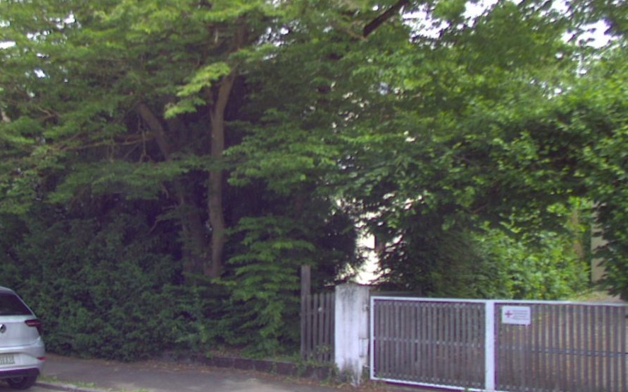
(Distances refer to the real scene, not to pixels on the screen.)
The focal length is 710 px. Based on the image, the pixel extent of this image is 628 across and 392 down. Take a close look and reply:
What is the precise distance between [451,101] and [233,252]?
164 inches

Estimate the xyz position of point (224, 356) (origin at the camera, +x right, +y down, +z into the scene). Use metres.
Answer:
(-1.34, 2.34, 10.48)

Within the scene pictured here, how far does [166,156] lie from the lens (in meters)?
12.0

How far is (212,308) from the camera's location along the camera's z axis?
11.4 m

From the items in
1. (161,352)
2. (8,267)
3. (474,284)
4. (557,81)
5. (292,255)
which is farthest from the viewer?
(474,284)

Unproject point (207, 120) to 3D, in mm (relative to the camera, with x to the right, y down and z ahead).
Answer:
(-1927, -1323, 12751)

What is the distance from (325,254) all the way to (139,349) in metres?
3.86

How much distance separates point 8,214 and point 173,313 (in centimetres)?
422

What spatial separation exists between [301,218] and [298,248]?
1.11 meters

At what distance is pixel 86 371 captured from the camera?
10.0 meters

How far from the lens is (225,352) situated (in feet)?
34.9

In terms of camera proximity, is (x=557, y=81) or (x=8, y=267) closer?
(x=557, y=81)

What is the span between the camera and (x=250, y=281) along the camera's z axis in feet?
33.9

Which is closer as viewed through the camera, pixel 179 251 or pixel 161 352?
pixel 161 352

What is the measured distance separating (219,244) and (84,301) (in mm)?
2693

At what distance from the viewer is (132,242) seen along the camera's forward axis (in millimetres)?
12147

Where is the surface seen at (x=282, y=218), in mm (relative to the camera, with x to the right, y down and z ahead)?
(-576, 374, 12487)

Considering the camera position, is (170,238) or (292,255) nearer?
(292,255)

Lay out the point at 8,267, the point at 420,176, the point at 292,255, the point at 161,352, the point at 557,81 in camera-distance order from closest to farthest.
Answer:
1. the point at 557,81
2. the point at 420,176
3. the point at 292,255
4. the point at 161,352
5. the point at 8,267

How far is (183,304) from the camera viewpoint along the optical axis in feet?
34.8

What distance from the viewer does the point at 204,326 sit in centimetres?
1026

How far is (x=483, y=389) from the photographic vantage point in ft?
28.6

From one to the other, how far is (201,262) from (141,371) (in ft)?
8.47
